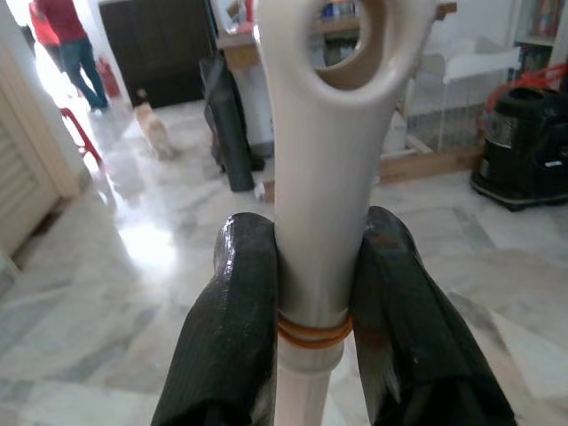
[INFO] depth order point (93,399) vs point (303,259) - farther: Point (93,399).
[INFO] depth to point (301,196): 7.1 cm.
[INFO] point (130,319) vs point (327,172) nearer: Point (327,172).
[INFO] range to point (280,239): 8.2 cm.
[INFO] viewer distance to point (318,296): 8.4 cm.
